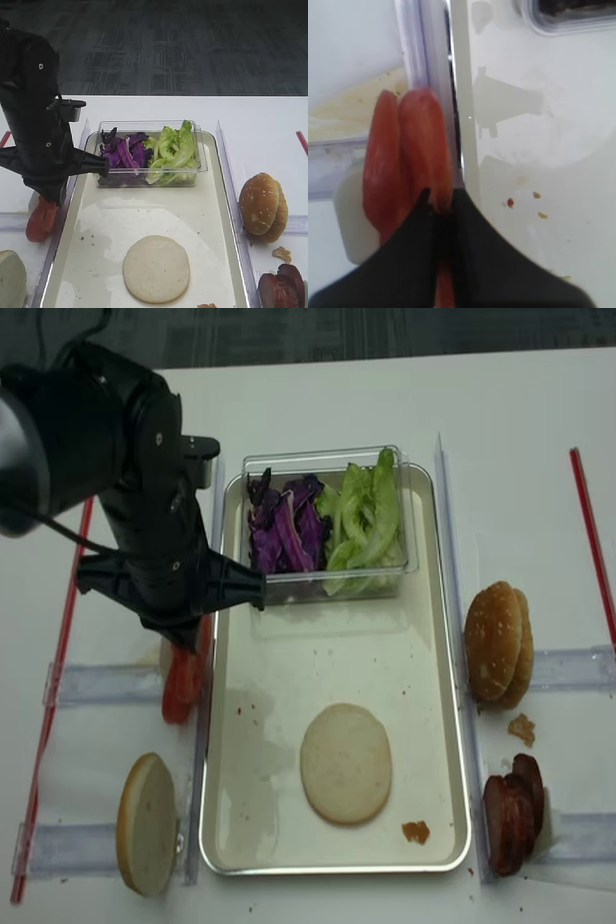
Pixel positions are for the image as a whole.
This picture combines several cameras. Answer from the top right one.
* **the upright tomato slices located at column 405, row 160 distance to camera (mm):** 126
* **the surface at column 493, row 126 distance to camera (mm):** 167
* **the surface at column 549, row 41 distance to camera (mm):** 151
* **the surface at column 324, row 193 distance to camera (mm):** 180
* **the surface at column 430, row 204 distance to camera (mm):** 102
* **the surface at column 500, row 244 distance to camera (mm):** 80
